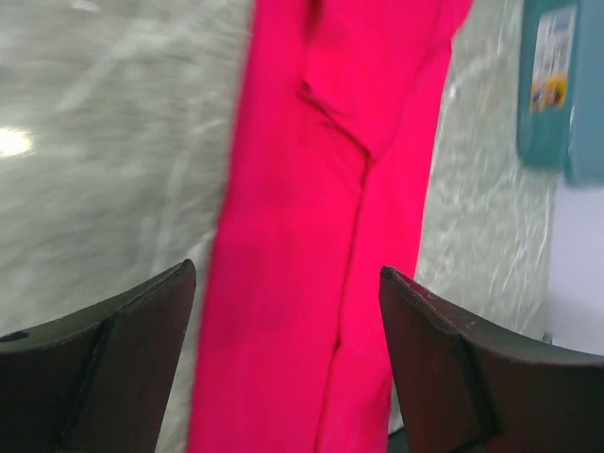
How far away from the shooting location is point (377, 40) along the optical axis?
0.368m

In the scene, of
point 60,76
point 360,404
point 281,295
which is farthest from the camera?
point 360,404

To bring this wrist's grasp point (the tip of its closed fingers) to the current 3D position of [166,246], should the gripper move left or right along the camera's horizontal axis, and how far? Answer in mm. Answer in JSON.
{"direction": "left", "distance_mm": 95}

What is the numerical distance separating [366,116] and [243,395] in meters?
0.291

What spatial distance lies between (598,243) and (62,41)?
84.7 cm

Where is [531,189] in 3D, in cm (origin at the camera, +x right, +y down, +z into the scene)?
(40.4, -6.9, 64.0)

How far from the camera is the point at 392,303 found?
5.09 inches

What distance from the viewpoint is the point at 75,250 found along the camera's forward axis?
24.1cm

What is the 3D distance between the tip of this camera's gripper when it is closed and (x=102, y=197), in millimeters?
165

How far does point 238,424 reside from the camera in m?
0.324

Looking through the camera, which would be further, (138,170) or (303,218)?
(303,218)

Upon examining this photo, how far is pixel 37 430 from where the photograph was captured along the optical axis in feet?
0.215

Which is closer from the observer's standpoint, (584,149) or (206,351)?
(206,351)

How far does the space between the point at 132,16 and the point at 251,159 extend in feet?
0.418

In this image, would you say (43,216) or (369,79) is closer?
(43,216)

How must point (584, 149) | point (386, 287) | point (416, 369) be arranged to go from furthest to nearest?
point (584, 149)
point (386, 287)
point (416, 369)

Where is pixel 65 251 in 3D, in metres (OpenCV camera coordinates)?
(-0.153, 0.015, 0.238)

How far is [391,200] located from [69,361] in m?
0.374

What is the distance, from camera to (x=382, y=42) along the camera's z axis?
37.1 centimetres

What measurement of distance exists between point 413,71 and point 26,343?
425 millimetres

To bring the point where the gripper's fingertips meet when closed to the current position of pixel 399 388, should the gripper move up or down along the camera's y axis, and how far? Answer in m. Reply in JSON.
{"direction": "down", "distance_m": 0.034}

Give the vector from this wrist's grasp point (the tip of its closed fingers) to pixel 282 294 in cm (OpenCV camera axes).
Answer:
(-1.1, 4.3, 19.1)

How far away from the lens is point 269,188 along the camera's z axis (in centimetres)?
32.0

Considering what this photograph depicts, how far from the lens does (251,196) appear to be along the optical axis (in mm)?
311

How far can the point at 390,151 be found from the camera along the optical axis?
0.399 m

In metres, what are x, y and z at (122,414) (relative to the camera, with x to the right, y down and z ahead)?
(-0.044, 0.046, 0.091)

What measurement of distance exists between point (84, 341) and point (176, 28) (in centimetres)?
25.6
